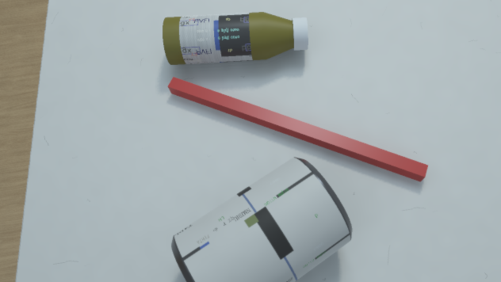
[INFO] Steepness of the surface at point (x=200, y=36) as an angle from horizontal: 31 degrees
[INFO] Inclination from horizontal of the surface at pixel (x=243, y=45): 57 degrees
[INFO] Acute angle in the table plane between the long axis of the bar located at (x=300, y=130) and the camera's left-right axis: 23 degrees
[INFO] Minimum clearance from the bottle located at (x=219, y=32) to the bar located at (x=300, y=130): 1.3 centimetres
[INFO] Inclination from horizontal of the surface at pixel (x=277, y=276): 53 degrees
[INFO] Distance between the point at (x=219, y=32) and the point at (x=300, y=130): 11.4 centimetres
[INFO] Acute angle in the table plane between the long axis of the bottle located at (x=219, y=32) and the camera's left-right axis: 1 degree
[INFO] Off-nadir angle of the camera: 23 degrees
